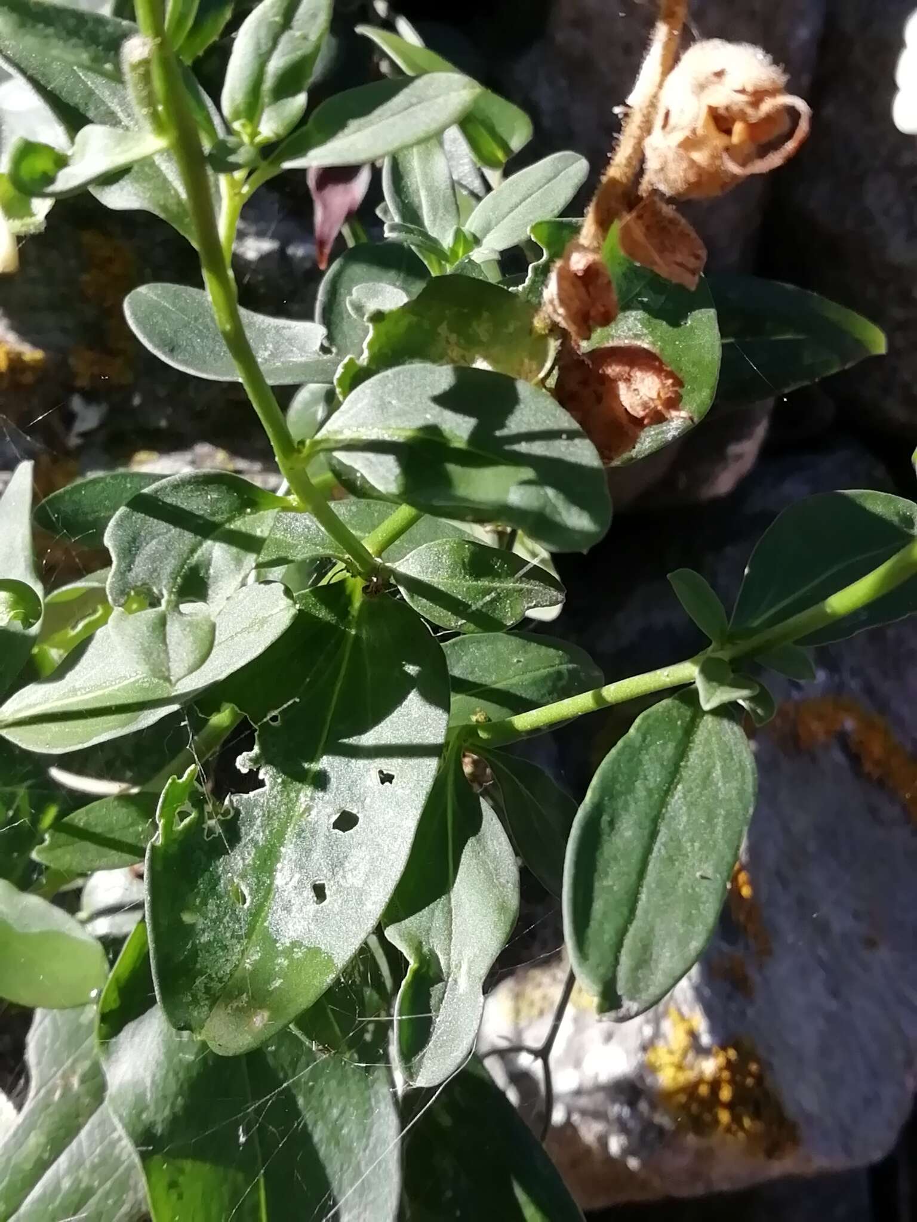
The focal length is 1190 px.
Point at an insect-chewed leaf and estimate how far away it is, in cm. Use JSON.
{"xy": [301, 820], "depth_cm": 13.2}
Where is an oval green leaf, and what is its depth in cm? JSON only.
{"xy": [654, 853], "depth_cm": 13.0}
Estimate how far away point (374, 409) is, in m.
0.113
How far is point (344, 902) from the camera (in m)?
0.127
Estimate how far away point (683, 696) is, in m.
0.140
